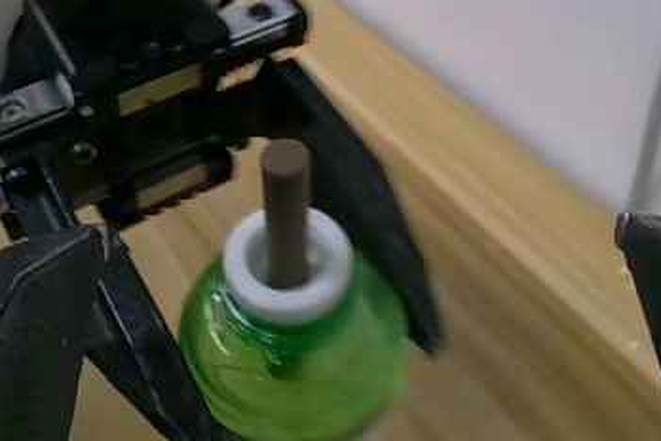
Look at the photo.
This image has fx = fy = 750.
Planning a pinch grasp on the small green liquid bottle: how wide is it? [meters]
0.041
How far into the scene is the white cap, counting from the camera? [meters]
0.137
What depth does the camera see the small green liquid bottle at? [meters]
0.131
